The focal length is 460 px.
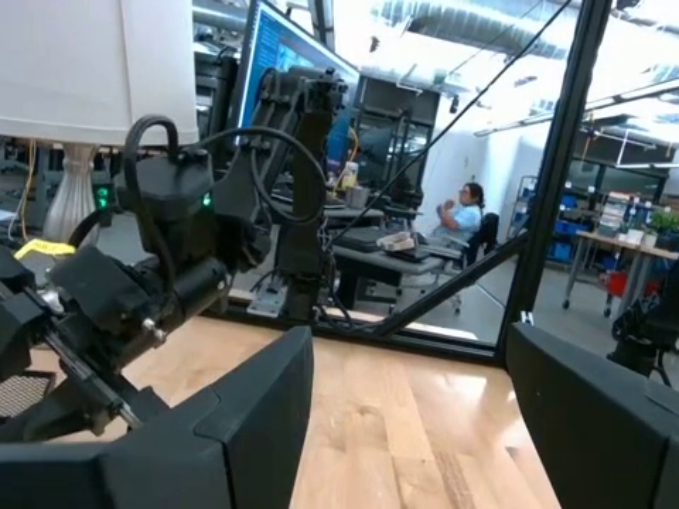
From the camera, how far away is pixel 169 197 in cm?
31.8

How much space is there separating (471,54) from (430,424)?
4.808 m

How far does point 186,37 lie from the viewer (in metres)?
0.519

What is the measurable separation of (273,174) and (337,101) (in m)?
0.161

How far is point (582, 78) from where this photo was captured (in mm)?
668

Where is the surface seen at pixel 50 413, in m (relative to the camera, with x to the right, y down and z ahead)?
(-0.178, 0.098, 0.290)

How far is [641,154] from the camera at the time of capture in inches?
183.78

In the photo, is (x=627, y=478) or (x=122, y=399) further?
(x=122, y=399)

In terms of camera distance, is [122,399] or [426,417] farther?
[426,417]

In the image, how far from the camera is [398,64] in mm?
4785

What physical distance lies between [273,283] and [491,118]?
166.80 inches

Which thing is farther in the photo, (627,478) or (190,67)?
(190,67)

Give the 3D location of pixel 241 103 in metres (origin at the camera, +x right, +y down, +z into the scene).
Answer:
(-0.271, -0.418, 1.292)

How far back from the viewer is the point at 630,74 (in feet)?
12.163

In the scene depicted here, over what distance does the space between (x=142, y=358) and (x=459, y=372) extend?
44.9cm

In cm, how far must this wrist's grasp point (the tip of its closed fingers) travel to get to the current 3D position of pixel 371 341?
64.9

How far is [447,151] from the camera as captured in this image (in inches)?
180.60

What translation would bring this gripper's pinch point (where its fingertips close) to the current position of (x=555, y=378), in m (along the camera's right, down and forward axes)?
(0.023, 0.002, -0.028)

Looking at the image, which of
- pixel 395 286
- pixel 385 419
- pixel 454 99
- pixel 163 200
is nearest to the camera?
pixel 163 200

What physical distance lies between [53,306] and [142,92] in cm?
26.1

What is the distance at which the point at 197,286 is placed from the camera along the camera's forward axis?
0.356 m

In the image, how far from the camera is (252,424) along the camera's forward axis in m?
0.066

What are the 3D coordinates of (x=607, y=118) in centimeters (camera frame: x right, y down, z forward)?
(284.5, -144.9, 468.6)

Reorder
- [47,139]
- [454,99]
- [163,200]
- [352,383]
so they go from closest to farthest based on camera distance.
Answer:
[163,200] < [47,139] < [352,383] < [454,99]

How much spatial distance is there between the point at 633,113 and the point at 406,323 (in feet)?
16.780

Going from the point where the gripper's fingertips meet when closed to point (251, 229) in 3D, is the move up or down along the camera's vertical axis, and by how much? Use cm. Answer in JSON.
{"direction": "up", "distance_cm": 4.2}

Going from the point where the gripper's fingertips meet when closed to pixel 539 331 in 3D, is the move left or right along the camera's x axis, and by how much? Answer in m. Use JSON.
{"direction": "right", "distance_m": 0.026}
